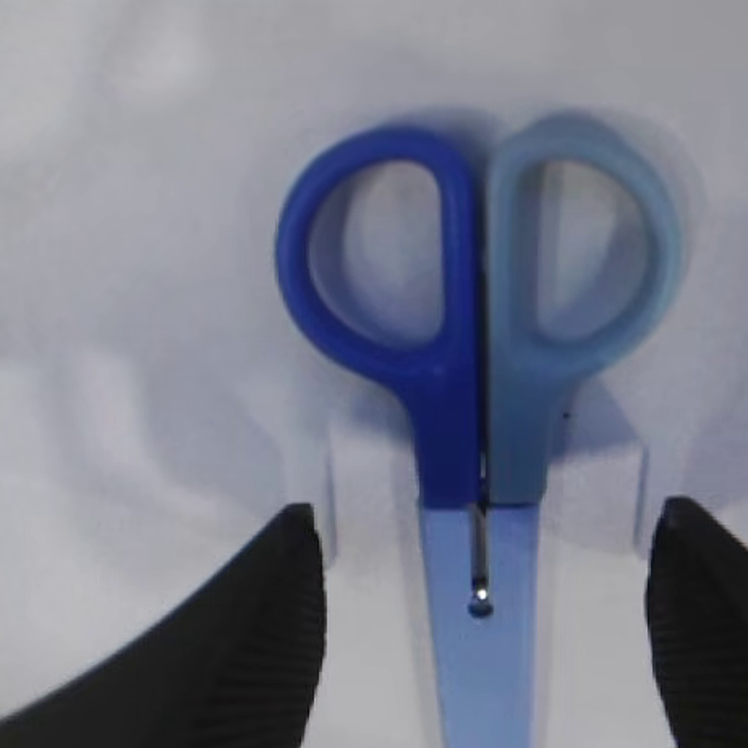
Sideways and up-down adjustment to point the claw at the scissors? Right 0.0 inches / up 0.9 inches.
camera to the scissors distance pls 4.4 inches.
